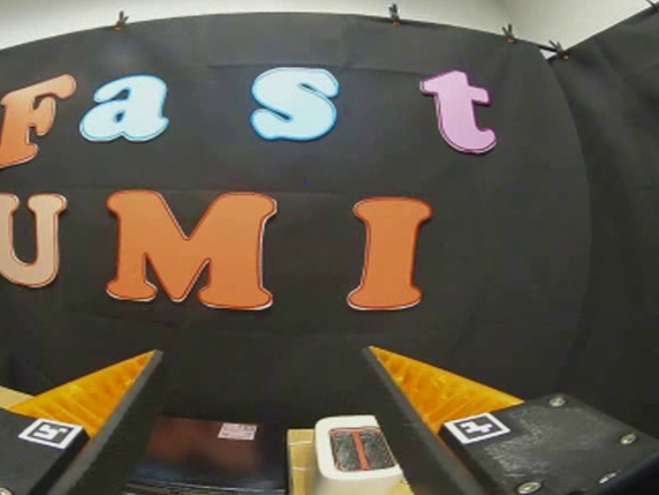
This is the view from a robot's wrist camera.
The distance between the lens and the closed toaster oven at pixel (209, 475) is 42.6 centimeters.
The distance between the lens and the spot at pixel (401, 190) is 84.3 centimeters.
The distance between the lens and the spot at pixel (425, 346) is 85.1 centimeters.
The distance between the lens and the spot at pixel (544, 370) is 90.1 centimeters.
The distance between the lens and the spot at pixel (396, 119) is 84.4 centimeters.
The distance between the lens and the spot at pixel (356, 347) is 83.1 centimeters.
